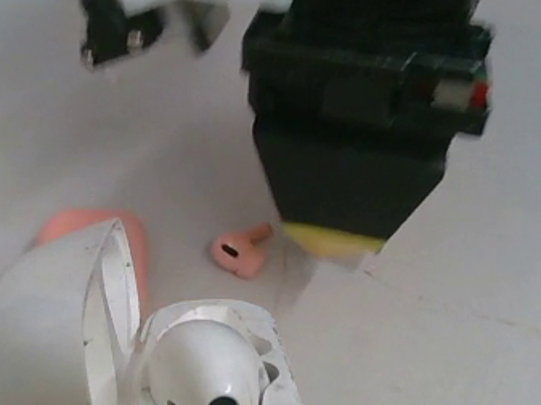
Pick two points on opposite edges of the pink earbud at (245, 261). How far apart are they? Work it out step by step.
Actual size ~ 2.0 cm
Opposite edges: (238, 231), (249, 278)
Size in pixels = sqrt((249 - 238)**2 + (278 - 231)**2) = 48 px
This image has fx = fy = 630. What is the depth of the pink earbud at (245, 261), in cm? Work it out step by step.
Distance = focal length * actual size / size in pixels = 630 * 2.0 / 48 = 26.2 cm
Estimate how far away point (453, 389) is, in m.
0.226
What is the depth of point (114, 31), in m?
0.196
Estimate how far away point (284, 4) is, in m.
0.179
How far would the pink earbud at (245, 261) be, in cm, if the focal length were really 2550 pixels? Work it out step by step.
Distance = focal length * actual size / size in pixels = 2550 * 2.0 / 48 = 106.2 cm
